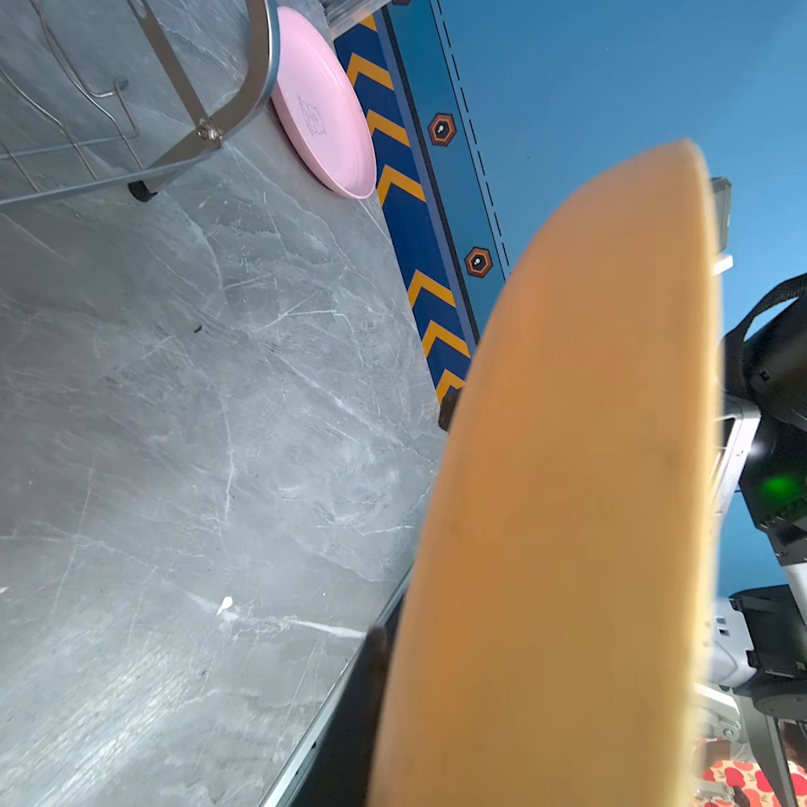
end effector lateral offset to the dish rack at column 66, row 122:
left: 8.7 inches
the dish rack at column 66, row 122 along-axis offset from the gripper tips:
10.5 inches
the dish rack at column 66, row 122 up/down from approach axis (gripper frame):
up: 4.1 inches
